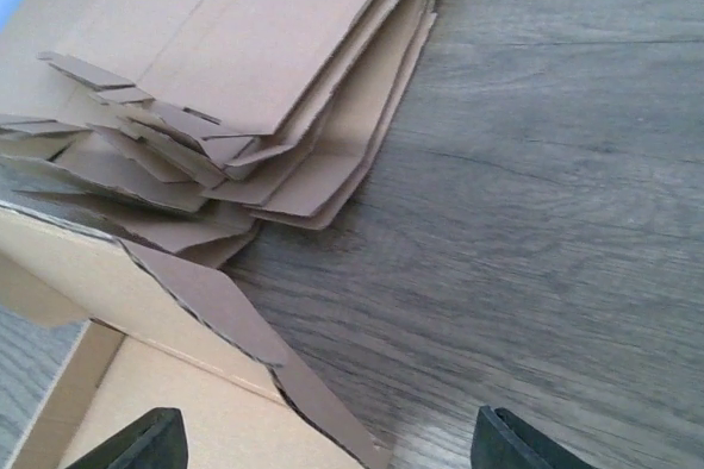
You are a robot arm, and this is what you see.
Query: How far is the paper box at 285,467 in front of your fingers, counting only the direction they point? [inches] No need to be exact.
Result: Approximately 4 inches.
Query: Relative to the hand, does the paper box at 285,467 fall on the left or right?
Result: Left, judging by the image.
